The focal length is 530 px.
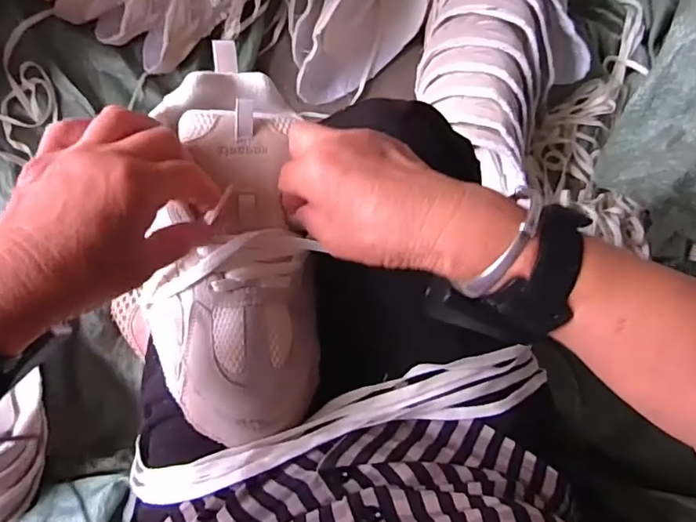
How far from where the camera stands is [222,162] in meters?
0.33

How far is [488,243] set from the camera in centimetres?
25.7

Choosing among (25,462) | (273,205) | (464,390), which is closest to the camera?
(273,205)

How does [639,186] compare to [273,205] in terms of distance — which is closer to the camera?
[273,205]

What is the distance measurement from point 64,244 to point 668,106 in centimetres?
63.6

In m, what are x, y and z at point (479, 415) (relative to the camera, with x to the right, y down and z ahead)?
(0.093, 0.110, 0.375)

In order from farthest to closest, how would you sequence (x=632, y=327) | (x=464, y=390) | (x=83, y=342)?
(x=83, y=342) → (x=464, y=390) → (x=632, y=327)

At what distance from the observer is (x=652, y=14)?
79.5cm

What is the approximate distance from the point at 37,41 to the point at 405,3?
53.9cm

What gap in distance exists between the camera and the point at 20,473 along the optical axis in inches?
24.79

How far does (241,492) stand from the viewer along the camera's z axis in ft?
1.17

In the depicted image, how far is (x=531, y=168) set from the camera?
2.374ft

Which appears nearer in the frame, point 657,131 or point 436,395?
point 436,395

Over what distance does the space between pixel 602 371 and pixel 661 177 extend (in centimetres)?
38.7

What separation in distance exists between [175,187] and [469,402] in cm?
24.9

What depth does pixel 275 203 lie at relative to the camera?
34.3 centimetres

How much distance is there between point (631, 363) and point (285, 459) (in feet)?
0.75

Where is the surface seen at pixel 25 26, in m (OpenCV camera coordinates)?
(-0.456, -0.332, 0.746)

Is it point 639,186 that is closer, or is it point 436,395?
point 436,395

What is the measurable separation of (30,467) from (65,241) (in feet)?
1.76

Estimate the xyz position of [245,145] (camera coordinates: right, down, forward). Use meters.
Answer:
(-0.066, -0.074, 0.337)

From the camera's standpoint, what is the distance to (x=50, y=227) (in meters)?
0.24

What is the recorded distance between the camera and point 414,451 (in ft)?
1.17
